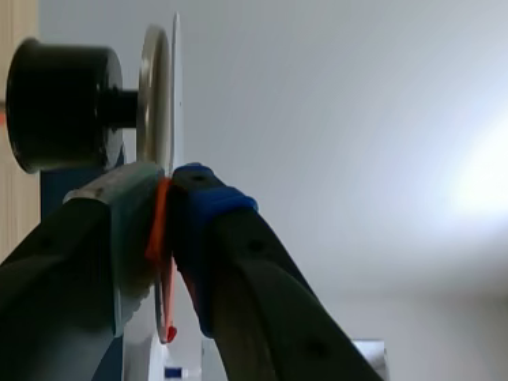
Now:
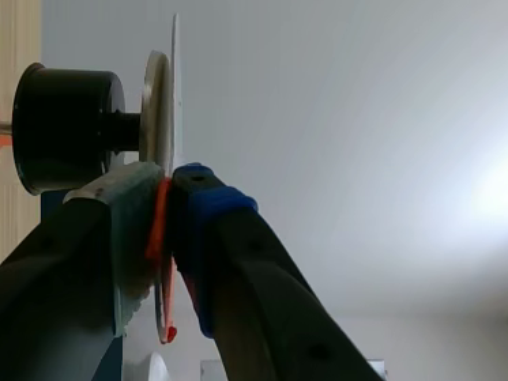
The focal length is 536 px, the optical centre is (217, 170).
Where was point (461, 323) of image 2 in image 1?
[459, 303]
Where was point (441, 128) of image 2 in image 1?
[443, 109]
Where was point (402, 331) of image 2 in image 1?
[401, 311]
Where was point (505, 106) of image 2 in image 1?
[507, 87]
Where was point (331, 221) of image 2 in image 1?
[331, 202]
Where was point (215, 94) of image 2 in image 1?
[215, 75]
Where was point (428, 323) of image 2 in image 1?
[426, 303]
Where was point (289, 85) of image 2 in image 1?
[289, 65]
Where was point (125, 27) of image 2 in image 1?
[124, 7]
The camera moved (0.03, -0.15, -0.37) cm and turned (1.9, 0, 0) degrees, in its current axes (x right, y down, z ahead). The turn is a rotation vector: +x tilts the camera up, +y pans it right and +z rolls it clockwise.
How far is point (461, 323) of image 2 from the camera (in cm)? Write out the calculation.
Match in image 1: (459, 303)
Lens distortion: small
With the camera's turn undone = (459, 303) rotated by (-1.9, 0, 0) degrees = (461, 322)
Parallax in y = 322 - 323 = -1 px, too small to triangulate
Estimated depth ≈ 276.6 cm
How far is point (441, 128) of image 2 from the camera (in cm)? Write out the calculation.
Match in image 1: (443, 109)
Lens distortion: small
With the camera's turn undone = (443, 109) rotated by (-1.9, 0, 0) degrees = (442, 127)
Parallax in x = 442 - 441 = 1 px, too small to triangulate
Estimated depth ≈ 152.0 cm
